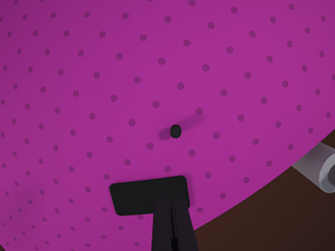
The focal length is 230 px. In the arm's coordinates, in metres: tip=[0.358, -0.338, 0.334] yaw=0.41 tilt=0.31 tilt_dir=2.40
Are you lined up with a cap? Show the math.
Cap: at (175, 131)
Going straight down, the gripper lands at: (176, 129)
Offset right in the picture ≈ -0.001 m
Offset up in the picture ≈ -0.003 m
Picture right, in the arm's axes = (cos(yaw), sin(yaw)) = (cos(0.41), sin(0.41)) = (0.917, 0.399)
Picture up, in the arm's axes = (-sin(yaw), cos(yaw)) = (-0.399, 0.917)
Move = offset right · picture right + offset up · picture up = -0.001 · (0.917, 0.399) + (-0.003) · (-0.399, 0.917) = (0.000, -0.003) m
Goal = tip + move = (0.358, -0.338) + (0.000, -0.003) = (0.358, -0.341) m
Length of the move = √(0.000² + (-0.003)²) = 0.003 m
Lined up (within 0.02 m)? 0.003 < 0.02, so yes
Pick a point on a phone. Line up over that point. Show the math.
Phone: at (145, 194)
Going straight down, the gripper lands at: (176, 129)
Offset right in the picture ≈ -0.056 m
Offset up in the picture ≈ -0.128 m
Picture right, in the arm's axes = (cos(yaw), sin(yaw)) = (cos(0.41), sin(0.41)) = (0.917, 0.399)
Picture up, in the arm's axes = (-sin(yaw), cos(yaw)) = (-0.399, 0.917)
Move = offset right · picture right + offset up · picture up = -0.056 · (0.917, 0.399) + (-0.128) · (-0.399, 0.917) = (0.000, -0.140) m
Goal = tip + move = (0.358, -0.338) + (0.000, -0.140) = (0.358, -0.478) m
Length of the move = √(0.000² + (-0.140)²) = 0.140 m
Lined up already (within 0.02 m)? 0.140 ≥ 0.02, so no
